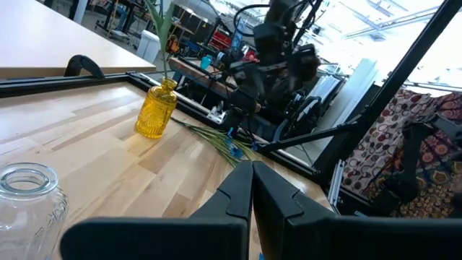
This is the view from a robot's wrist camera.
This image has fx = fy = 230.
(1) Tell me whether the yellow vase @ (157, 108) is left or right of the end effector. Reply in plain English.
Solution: I'm going with left.
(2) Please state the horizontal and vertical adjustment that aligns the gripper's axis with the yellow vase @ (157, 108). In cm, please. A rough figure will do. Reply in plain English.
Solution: You'd move 17 cm left and 7 cm down.
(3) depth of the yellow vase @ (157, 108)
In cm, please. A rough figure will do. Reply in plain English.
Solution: Looks like 49 cm.
